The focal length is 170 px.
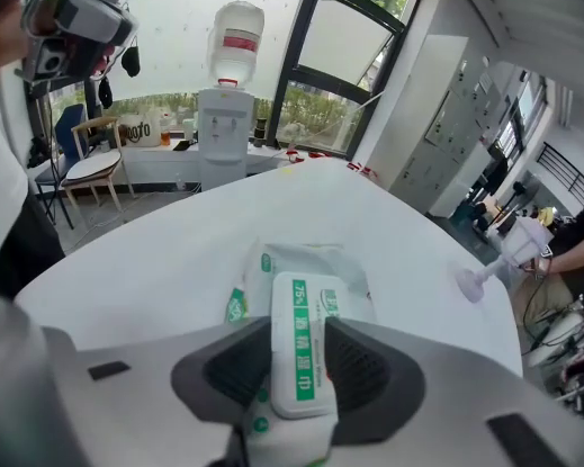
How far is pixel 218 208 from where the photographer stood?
225mm

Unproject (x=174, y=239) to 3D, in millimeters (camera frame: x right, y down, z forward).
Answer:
(-135, 7, 174)

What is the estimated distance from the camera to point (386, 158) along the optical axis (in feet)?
4.313

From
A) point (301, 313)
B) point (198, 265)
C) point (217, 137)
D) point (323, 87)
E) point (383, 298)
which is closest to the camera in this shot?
point (301, 313)

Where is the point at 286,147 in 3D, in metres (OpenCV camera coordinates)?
(-0.058, -0.838, 1.548)

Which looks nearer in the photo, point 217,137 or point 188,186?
point 217,137

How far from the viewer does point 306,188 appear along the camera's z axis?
32.5 cm

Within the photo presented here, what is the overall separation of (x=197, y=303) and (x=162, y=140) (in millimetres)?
1529

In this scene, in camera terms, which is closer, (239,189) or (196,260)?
(196,260)

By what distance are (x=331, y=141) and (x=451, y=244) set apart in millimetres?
1780

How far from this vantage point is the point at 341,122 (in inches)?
62.54

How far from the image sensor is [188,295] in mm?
137

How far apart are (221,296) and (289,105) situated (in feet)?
5.662

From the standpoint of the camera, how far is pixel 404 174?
121.7 cm

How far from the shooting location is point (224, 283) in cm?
15.6

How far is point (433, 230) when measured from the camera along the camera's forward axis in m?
0.357

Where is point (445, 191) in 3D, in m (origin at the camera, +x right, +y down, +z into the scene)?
(1.742, -0.474, 1.489)

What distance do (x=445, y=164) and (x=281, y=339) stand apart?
1.945 meters

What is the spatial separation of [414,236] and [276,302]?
32.6 centimetres

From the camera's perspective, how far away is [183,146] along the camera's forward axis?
1.103m

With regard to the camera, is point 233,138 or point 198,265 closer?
point 198,265

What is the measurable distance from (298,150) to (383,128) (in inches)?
33.89

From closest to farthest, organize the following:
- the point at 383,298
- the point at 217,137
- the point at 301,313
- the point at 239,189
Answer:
1. the point at 301,313
2. the point at 383,298
3. the point at 239,189
4. the point at 217,137
